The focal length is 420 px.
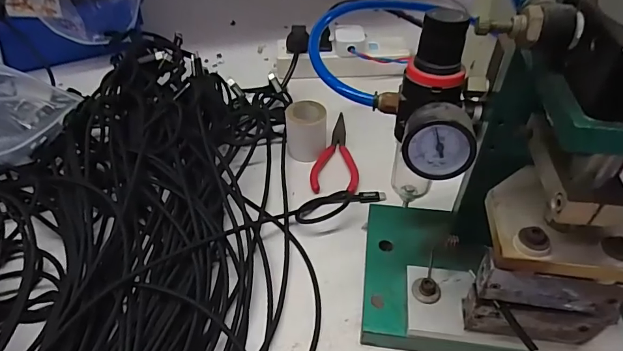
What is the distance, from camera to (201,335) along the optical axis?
0.289m

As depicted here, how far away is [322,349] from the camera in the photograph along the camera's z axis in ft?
0.971

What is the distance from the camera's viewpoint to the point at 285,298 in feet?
1.054

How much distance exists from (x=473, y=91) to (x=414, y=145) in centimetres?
5.9

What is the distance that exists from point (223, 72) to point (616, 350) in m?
0.500

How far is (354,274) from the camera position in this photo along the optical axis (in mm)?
340

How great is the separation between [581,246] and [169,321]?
0.258 m

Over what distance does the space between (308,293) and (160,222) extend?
135 millimetres

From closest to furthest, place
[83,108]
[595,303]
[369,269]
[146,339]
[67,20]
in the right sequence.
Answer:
[595,303] → [146,339] → [369,269] → [83,108] → [67,20]

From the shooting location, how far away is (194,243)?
0.325 m

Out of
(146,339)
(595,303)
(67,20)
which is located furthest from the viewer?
(67,20)

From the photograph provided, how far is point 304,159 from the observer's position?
1.386ft

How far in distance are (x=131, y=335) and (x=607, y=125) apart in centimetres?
28.6

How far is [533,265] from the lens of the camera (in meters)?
0.212

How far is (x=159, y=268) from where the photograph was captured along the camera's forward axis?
316 millimetres

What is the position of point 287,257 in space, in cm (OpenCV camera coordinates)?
(-2.0, 6.8, 34.7)

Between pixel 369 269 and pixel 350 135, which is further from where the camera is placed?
pixel 350 135

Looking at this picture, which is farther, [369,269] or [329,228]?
[329,228]

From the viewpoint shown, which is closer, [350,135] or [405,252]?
[405,252]

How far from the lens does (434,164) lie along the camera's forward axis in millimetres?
254

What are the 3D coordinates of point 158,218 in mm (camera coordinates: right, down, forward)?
(-127, 36, 346)

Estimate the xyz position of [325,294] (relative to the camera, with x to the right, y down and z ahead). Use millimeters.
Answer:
(11, 93, 325)

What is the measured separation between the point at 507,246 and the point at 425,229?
5.13 inches
